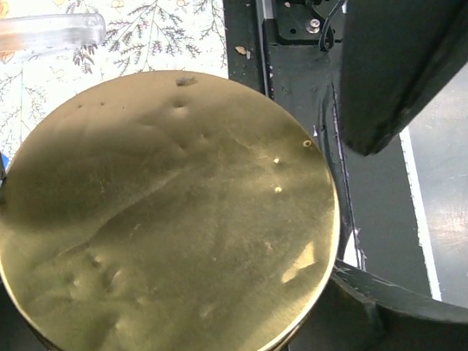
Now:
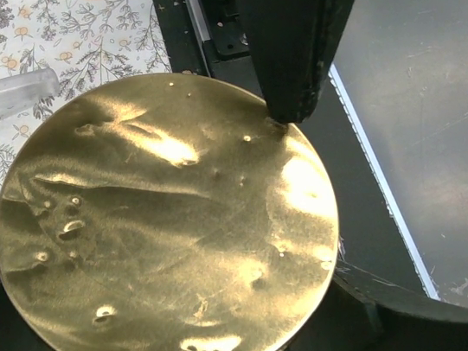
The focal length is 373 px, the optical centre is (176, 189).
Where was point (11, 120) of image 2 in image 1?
[49, 61]
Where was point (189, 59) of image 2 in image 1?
[246, 35]
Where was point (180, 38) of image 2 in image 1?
[240, 10]
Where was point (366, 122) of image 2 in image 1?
[416, 142]
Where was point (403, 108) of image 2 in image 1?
[458, 136]
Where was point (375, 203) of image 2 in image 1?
[406, 228]
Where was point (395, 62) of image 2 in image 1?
[462, 85]
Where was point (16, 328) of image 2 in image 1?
on the gripper
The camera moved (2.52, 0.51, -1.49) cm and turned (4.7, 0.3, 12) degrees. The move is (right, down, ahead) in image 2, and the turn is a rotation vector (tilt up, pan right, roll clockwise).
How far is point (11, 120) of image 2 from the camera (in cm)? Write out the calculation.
Same point in image 1: (49, 61)
Lens distortion: small
Without the rotation = (49, 61) rotated by (-4.7, -0.3, -12) degrees = (29, 122)
Parallax in x = 29 − 11 = 18 px
Pixels from centre = 29 − 176 = -147 px
Depth = (focal length × move right − pixels from centre × move ahead) / parallax = (373 × 2.52 − (-147) × (-1.49)) / 18 = (939.96 − 219.03) / 18 = 720.93 / 18 = 40.1 cm
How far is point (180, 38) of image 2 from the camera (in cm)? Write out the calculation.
Same point in image 1: (240, 10)
Lens distortion: small
Without the rotation = (240, 10) rotated by (-4.7, -0.3, -12) degrees = (202, 37)
Parallax in x = 202 − 180 = 22 px
Pixels from centre = 202 − 176 = 26 px
Depth = (focal length × move right − pixels from centre × move ahead) / parallax = (373 × 2.52 − 26 × (-1.49)) / 22 = (939.96 − (-38.74)) / 22 = 978.7 / 22 = 44.5 cm
